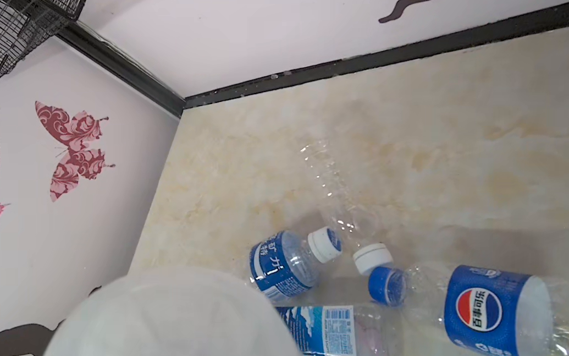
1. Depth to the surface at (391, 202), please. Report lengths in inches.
I'd estimate 16.9 inches.
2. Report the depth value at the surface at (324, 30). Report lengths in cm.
53.4 centimetres or so.
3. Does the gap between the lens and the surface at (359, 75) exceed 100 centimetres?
Nope
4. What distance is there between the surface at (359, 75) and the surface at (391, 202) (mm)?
Just about 172 millimetres.
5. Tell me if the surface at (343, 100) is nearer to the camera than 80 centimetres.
Yep
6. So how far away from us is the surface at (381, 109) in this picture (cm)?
48.0 centimetres.
